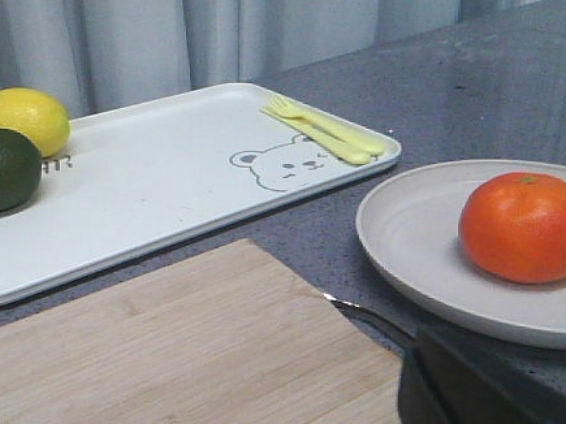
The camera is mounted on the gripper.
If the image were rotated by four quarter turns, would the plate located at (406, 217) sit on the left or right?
right
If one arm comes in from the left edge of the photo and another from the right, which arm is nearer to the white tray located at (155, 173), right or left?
left
